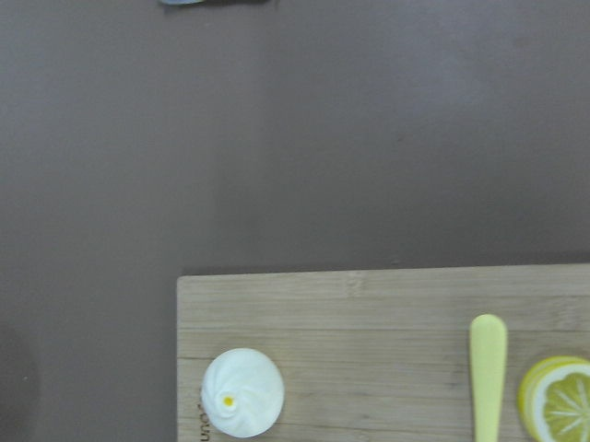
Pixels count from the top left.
**Question:** Which sits further from the lens, the spot at pixel (533, 335) or the spot at pixel (301, 289)?
1. the spot at pixel (533, 335)
2. the spot at pixel (301, 289)
**Answer:** 2.

**Question:** Which sits further from the lens, the spot at pixel (574, 375) or the spot at pixel (183, 122)?
1. the spot at pixel (183, 122)
2. the spot at pixel (574, 375)
**Answer:** 1.

**Question:** Which sits further from the lens, the spot at pixel (333, 375) or the spot at pixel (304, 78)?
1. the spot at pixel (304, 78)
2. the spot at pixel (333, 375)
**Answer:** 1.

**Question:** Taking depth into account, what's the distance between the spot at pixel (533, 335) and the spot at pixel (333, 375)?
1. 0.136 m
2. 0.088 m
**Answer:** 1.

**Question:** distance camera the spot at pixel (309, 261)
1. 0.643 m
2. 0.338 m
**Answer:** 2.

**Question:** I need the actual distance from the spot at pixel (183, 122) to the spot at pixel (574, 375), not the on-screen one.
1. 1.526 m
2. 3.210 m
3. 0.345 m
4. 0.725 m
**Answer:** 3.

